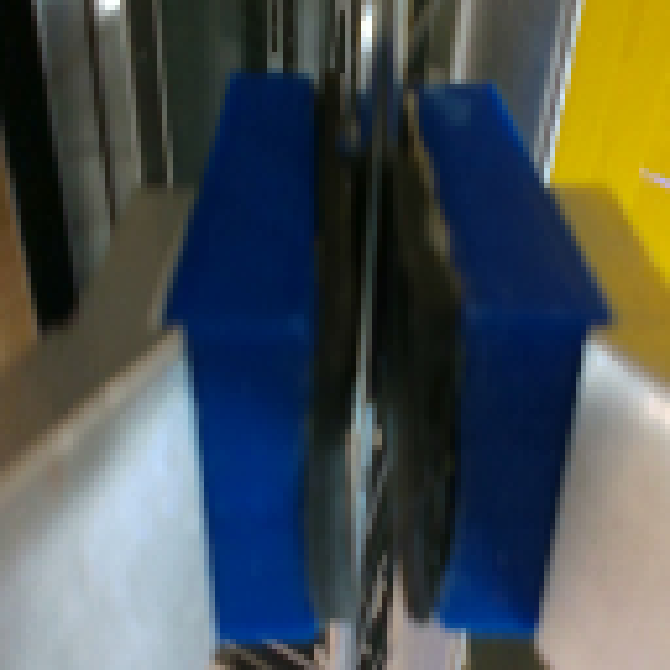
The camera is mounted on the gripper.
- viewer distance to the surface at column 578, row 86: 84 cm
